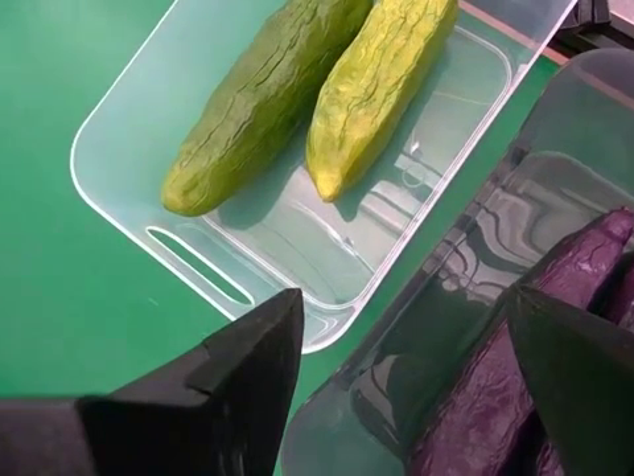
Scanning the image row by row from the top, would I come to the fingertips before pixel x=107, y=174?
No
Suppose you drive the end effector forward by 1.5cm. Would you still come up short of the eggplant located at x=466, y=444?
Yes
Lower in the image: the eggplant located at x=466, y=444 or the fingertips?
The eggplant located at x=466, y=444
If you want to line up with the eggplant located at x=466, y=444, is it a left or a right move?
Right
